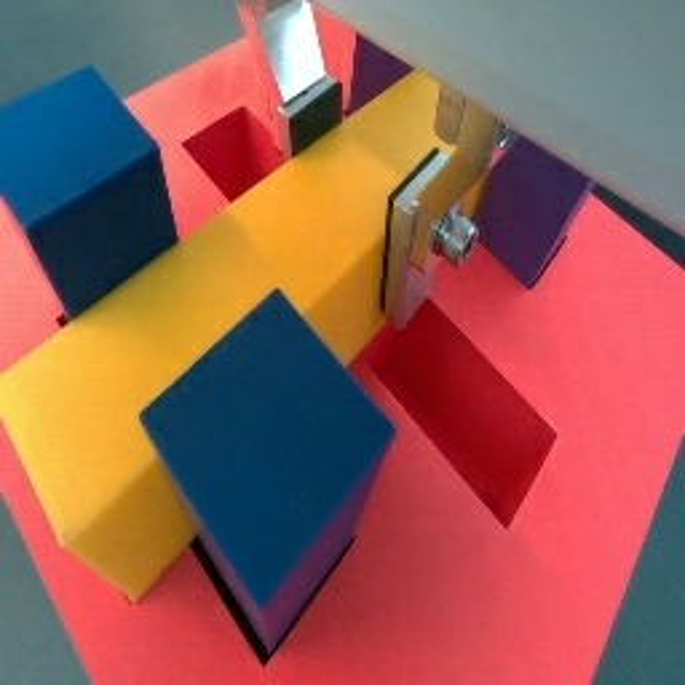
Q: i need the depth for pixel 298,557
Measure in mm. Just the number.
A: 60
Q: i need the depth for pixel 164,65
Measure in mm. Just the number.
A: 280
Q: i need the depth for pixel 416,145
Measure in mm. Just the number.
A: 134
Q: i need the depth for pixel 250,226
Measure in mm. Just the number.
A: 113
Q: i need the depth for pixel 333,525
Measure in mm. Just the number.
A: 68
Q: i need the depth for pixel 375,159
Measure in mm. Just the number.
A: 130
